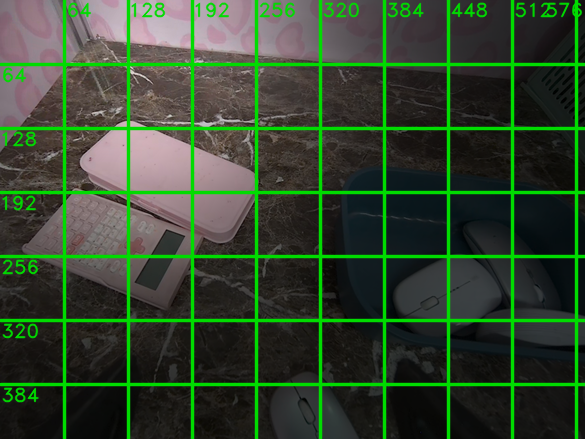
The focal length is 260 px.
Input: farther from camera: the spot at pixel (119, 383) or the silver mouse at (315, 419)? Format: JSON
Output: {"answer": "silver mouse at (315, 419)"}
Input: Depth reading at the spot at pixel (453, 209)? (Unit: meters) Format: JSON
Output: {"answer_m": 0.334}
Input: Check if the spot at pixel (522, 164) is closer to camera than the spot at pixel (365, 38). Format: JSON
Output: {"answer": true}
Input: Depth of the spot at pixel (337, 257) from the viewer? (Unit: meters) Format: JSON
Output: {"answer_m": 0.270}
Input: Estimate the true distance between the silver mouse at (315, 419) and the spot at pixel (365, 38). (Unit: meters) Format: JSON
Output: {"answer_m": 0.589}
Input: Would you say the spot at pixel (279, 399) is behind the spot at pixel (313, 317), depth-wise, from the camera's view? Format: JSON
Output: {"answer": false}
